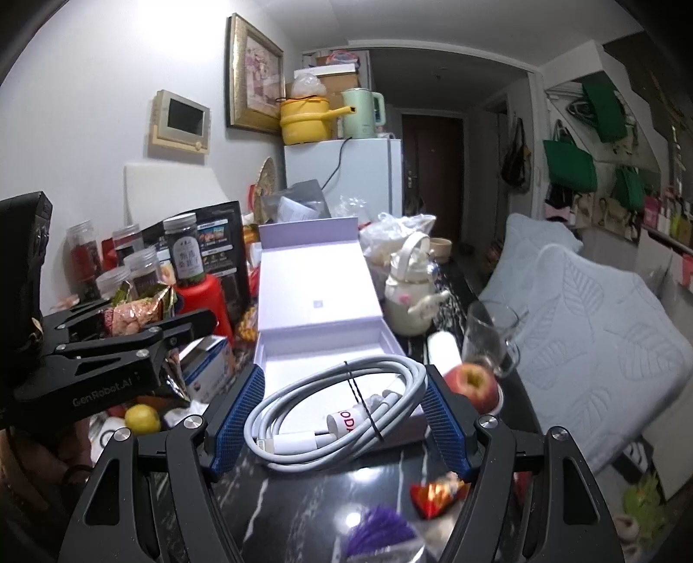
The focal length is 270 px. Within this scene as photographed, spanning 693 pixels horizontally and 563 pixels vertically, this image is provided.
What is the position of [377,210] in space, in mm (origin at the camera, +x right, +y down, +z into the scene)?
(158, -363, 1096)

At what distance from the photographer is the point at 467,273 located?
8.907ft

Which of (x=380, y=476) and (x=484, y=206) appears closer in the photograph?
(x=380, y=476)

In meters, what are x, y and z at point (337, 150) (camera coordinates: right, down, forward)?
(-0.015, -0.604, 0.997)

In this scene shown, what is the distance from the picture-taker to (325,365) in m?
0.438

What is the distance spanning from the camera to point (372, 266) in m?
0.593

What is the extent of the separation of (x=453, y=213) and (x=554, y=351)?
3.636 meters

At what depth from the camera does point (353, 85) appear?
39.06 inches

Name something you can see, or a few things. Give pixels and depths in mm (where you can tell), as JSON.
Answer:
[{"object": "open lilac box", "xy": [320, 347], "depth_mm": 469}, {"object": "coiled white cable", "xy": [334, 415]}, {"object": "black marble-patterned table", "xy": [312, 489], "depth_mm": 244}, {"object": "apple", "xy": [472, 381], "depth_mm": 283}]

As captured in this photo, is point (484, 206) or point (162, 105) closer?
point (162, 105)

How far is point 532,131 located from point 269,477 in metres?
2.339

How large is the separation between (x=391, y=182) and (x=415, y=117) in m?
3.003

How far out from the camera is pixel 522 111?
1387 millimetres

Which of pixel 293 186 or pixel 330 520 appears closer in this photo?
pixel 330 520

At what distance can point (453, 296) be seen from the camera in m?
0.656

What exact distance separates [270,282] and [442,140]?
12.267 ft

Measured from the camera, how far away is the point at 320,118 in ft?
3.026

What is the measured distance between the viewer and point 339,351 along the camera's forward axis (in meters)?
0.472
